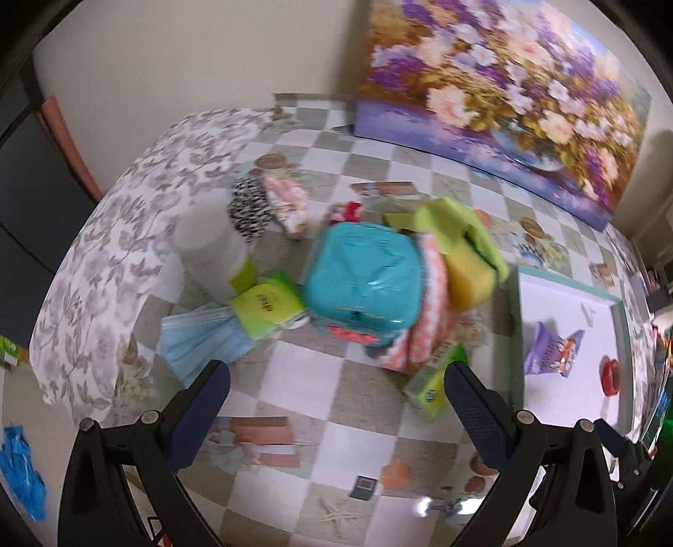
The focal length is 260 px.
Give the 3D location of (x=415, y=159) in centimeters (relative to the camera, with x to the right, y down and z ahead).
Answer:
(13.1, -21.2, 37.0)

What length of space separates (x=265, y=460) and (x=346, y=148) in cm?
43.6

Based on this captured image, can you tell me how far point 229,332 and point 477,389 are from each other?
215 mm

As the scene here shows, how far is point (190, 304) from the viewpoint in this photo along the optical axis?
257 mm

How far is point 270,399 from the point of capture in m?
0.22

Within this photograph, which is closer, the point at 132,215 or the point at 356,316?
the point at 356,316

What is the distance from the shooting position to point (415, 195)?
13.01 inches

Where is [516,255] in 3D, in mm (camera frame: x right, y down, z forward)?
(251, -47, 291)

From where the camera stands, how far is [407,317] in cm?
17.0

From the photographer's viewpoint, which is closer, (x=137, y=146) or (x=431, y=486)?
(x=431, y=486)

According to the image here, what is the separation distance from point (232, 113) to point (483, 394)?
652 millimetres

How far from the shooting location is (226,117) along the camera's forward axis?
1.476 ft

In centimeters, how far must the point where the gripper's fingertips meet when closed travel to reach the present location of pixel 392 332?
5.7

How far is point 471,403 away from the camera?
80 mm

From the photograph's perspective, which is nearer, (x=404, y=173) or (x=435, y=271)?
(x=435, y=271)

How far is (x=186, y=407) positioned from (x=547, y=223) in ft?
1.67

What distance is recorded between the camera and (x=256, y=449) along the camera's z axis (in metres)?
0.20

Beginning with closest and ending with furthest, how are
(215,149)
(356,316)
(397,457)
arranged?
(356,316)
(397,457)
(215,149)

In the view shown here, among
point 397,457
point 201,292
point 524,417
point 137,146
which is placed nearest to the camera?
point 524,417

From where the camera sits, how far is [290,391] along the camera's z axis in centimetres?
22.1

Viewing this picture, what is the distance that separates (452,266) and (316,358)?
14.6cm

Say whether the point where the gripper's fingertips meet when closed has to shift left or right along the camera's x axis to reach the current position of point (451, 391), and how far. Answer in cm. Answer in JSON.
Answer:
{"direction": "right", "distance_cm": 5.1}

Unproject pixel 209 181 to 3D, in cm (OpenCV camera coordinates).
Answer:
(-19.9, -16.9, 34.8)

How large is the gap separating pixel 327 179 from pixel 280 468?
0.35 m

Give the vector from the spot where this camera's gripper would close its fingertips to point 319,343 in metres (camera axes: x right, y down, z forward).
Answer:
(-0.015, 0.017, 0.112)

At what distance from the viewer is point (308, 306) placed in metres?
0.18

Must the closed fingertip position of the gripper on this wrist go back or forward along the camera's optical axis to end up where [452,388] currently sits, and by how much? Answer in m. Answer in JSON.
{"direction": "back", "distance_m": 0.032}
